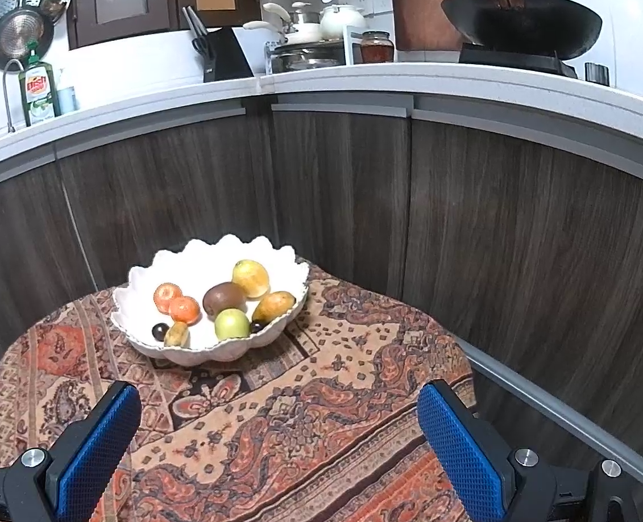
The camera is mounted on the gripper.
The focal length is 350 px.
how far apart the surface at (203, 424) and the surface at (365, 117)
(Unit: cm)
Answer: Approx. 47.7 cm.
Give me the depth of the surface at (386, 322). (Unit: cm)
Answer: Approx. 48.4 cm.
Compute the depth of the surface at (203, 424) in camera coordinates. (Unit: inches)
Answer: Approx. 13.2 in.
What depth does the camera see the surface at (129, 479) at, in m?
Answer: Approx. 0.260 m.
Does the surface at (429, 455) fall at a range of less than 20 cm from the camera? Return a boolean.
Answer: False
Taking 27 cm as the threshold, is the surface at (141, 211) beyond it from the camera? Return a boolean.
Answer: True
